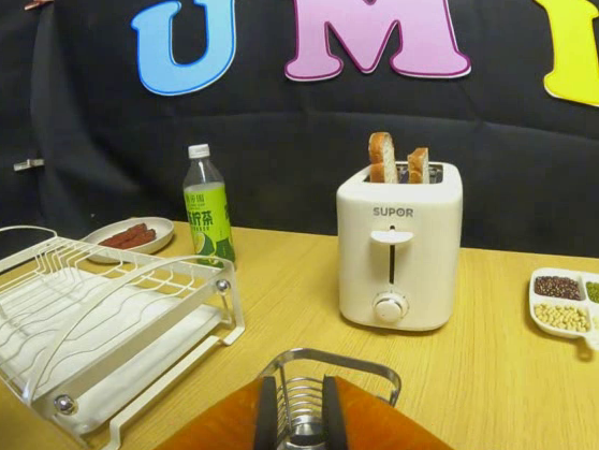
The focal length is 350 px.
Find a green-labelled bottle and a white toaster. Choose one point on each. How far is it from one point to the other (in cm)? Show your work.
Green-labelled bottle: pixel (205, 191), depth: about 45.9 cm
White toaster: pixel (396, 218), depth: about 30.0 cm
Gap in the image plane: about 22.1 cm
Depth gap = 45.9 - 30.0 = 15.9 cm
Straight-line distance = sqrt(gap in the image plane^2 + depth gap^2) = sqrt(22.1^2 + 15.9^2) = 27.2 cm
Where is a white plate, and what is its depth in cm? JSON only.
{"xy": [158, 223], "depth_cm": 71.7}
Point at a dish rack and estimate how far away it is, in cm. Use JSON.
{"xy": [91, 331], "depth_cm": 35.1}
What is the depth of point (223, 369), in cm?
31.1
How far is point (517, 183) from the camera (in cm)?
56.2
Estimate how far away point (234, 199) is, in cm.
75.6
